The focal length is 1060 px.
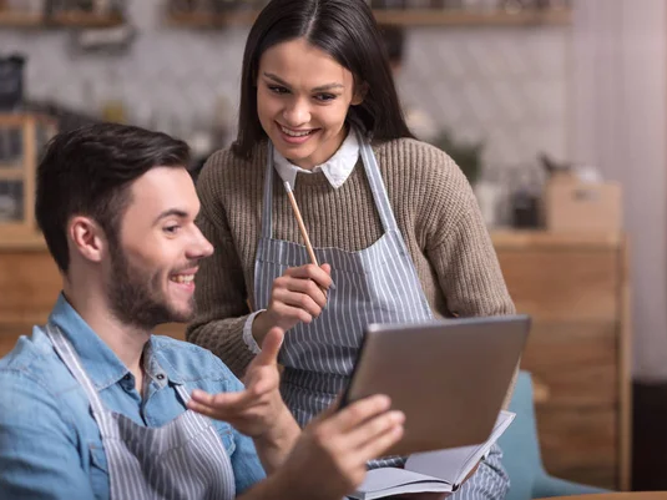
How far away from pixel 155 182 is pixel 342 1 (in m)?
0.58

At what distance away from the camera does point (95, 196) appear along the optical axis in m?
1.37

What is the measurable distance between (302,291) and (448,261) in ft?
1.14

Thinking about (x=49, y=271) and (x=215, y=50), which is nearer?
(x=49, y=271)

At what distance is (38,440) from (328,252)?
0.76m

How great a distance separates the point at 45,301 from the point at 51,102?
1113 mm

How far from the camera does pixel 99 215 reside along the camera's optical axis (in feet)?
4.49

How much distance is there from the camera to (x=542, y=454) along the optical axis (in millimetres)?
4088

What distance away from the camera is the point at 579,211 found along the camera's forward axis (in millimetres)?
4059

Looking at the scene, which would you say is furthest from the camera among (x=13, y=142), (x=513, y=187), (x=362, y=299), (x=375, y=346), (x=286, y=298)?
(x=513, y=187)

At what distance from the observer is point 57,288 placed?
401 cm

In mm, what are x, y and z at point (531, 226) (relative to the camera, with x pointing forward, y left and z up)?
(4291, -802, 96)

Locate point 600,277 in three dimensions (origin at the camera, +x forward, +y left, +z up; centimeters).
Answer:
(401, -101, -10)

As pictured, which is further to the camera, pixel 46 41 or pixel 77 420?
pixel 46 41

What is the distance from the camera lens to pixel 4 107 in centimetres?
397

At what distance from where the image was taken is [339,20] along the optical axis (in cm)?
175

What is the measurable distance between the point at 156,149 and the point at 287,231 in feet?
1.81

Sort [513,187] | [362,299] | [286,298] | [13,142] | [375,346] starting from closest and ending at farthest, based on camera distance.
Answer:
[375,346] → [286,298] → [362,299] → [13,142] → [513,187]

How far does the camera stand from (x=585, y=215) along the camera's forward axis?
4059 mm

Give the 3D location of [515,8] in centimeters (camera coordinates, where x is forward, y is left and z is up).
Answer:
(465, -80, 106)

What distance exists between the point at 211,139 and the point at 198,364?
3.18 metres

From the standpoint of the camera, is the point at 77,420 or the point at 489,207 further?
the point at 489,207

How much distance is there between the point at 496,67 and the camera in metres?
4.77
